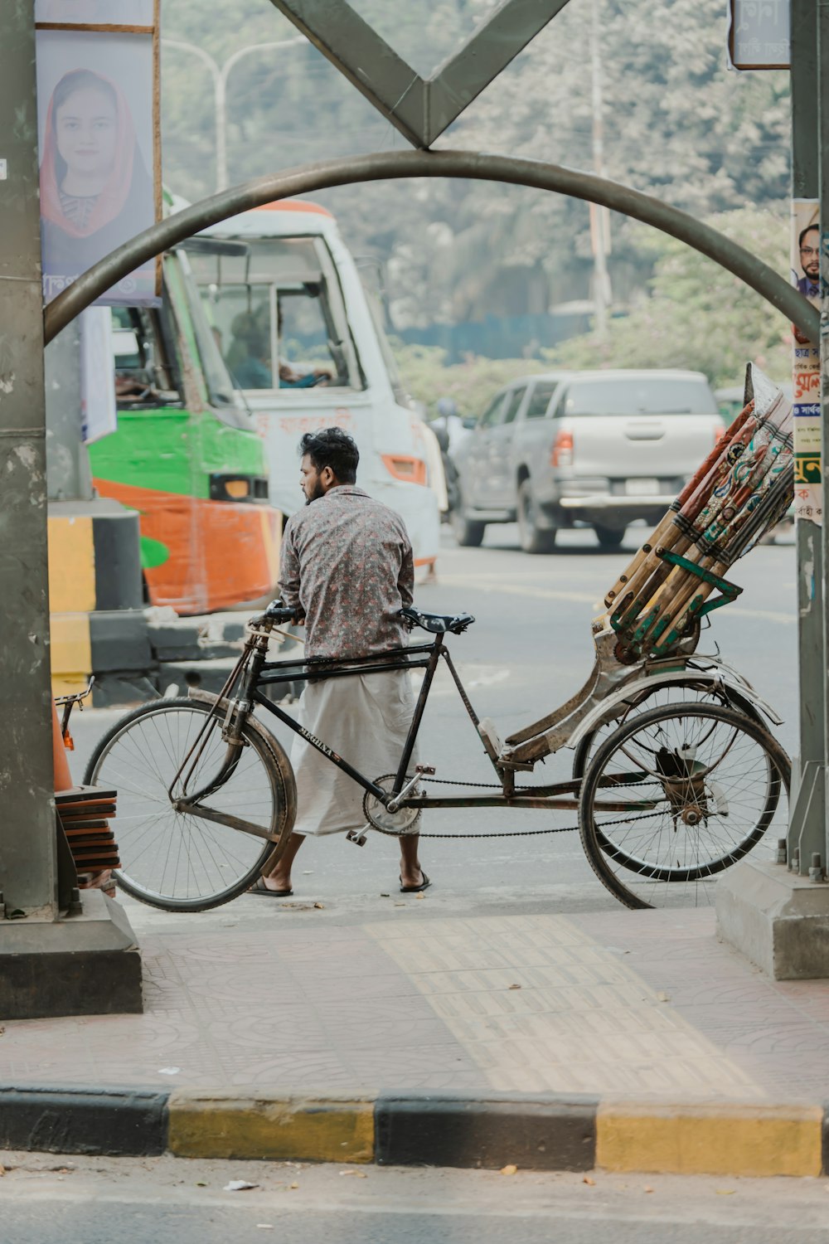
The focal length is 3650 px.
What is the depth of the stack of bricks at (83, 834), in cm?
1085.2
